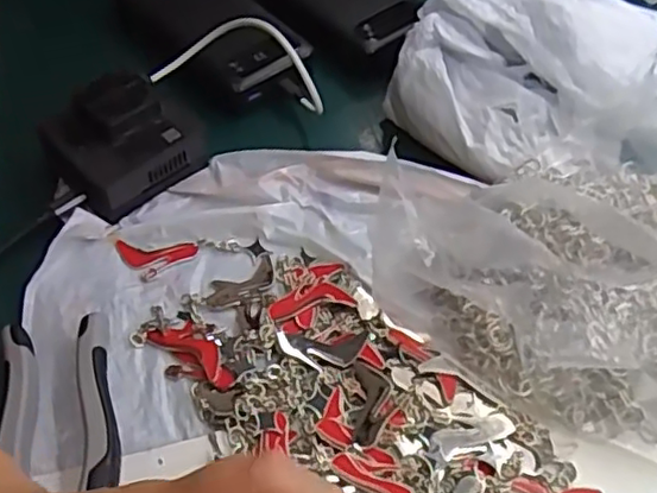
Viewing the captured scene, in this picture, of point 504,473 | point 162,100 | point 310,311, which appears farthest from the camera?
point 162,100

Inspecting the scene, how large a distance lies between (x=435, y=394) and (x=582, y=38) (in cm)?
21.3

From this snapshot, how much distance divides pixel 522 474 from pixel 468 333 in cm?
7.2

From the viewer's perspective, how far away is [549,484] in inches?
12.99

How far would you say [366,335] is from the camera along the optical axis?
1.205ft

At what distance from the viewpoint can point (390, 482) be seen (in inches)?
12.51

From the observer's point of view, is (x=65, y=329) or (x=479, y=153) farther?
(x=479, y=153)

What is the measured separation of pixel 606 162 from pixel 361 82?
16.3 centimetres

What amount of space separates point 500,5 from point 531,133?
76mm

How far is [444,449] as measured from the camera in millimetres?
332

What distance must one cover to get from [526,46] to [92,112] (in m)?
0.252

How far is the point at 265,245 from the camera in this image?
41.1cm

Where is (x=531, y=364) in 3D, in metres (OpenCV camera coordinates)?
(0.099, 0.058, 0.360)

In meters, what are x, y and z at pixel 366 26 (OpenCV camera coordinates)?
(0.025, -0.150, 0.500)

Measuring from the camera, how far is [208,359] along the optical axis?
36.0cm

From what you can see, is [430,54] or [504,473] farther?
[430,54]

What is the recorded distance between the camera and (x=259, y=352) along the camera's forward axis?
361mm

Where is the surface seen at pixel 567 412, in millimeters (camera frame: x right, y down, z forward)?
(112, 79, 349)

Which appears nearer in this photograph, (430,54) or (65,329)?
(65,329)

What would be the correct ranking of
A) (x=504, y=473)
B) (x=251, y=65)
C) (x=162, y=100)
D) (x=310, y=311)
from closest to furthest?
1. (x=504, y=473)
2. (x=310, y=311)
3. (x=162, y=100)
4. (x=251, y=65)

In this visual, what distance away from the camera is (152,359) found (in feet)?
1.179

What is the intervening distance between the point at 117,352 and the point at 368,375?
0.420 ft

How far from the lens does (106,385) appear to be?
0.345 meters
